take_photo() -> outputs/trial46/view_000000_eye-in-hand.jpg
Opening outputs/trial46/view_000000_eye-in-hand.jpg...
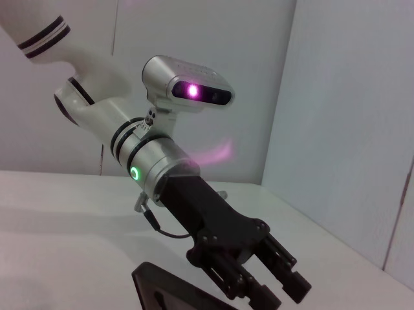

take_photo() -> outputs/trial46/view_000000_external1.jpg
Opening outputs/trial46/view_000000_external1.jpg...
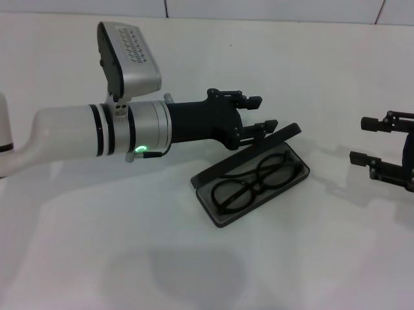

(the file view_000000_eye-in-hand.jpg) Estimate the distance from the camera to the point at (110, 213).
63.0 centimetres

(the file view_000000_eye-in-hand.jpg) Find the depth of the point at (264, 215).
76.0 centimetres

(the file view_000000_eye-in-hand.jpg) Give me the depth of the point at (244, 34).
83.7 centimetres

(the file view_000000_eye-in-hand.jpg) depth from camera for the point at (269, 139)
94.1 centimetres

